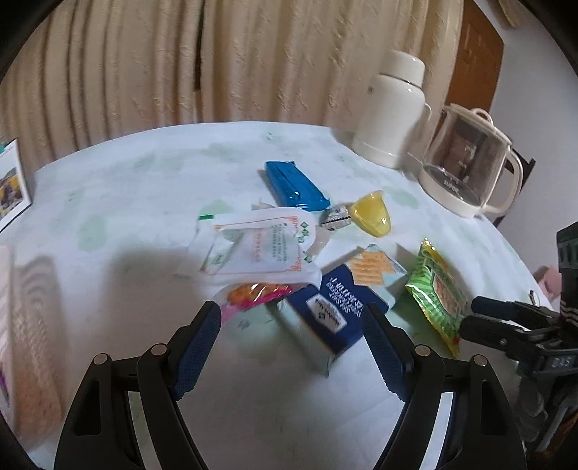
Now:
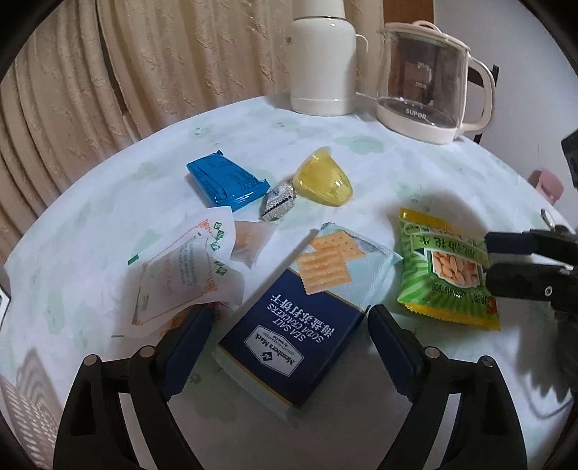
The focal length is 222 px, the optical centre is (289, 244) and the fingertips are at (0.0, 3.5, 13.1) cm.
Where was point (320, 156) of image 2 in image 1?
[375, 196]
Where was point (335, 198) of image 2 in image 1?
[376, 230]
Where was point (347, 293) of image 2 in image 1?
[380, 291]
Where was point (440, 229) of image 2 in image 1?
[444, 267]
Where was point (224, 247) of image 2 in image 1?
[306, 242]
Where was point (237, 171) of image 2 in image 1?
[309, 184]
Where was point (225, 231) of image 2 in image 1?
[310, 232]
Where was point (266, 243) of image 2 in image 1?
[325, 245]
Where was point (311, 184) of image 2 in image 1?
[363, 214]
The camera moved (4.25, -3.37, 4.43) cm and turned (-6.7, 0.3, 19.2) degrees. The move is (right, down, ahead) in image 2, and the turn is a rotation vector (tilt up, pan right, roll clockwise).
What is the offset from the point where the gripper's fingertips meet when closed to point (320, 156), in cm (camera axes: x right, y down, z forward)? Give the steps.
Same point in image 1: (375, 196)
Lens distortion: too large to triangulate
Estimated depth ≈ 17.4 cm
Right of the camera ≈ 2.6 cm
Down from the camera ≈ -7.3 cm
Offset = (right, down, depth) − fingertips = (2.6, -7.3, 17.4) − (0.0, 3.5, 13.1) = (2.6, -10.8, 4.3) cm
Would closing now pinch that exact spot? no
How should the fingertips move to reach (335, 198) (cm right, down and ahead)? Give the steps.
Same point in image 1: (376, 230)
Lens distortion: too large to triangulate
Estimated depth ≈ 17.8 cm
Right of the camera ≈ 3.8 cm
Down from the camera ≈ -3.8 cm
Offset = (right, down, depth) − fingertips = (3.8, -3.8, 17.8) − (0.0, 3.5, 13.1) = (3.8, -7.3, 4.7) cm
Would closing now pinch that exact spot? no
